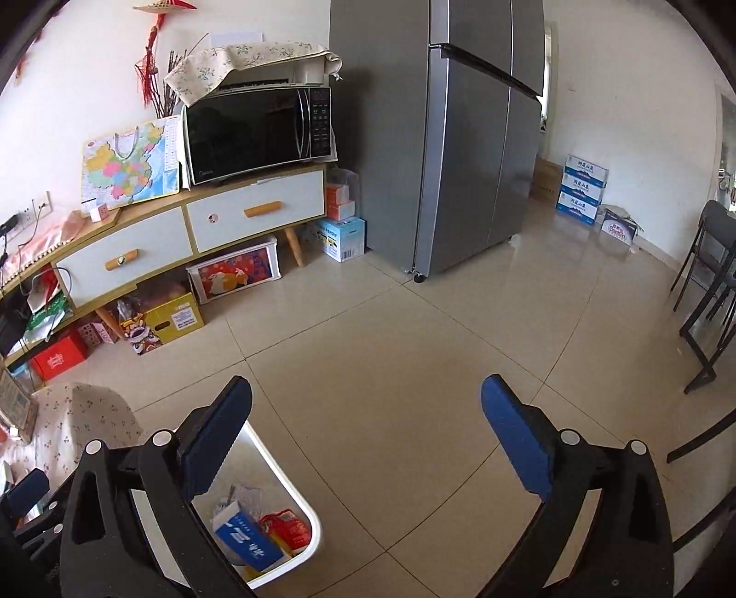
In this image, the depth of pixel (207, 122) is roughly fifty-four centimetres.
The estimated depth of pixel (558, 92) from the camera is one hundred seventy-two centimetres.
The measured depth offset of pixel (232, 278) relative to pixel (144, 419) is forty centimetres.
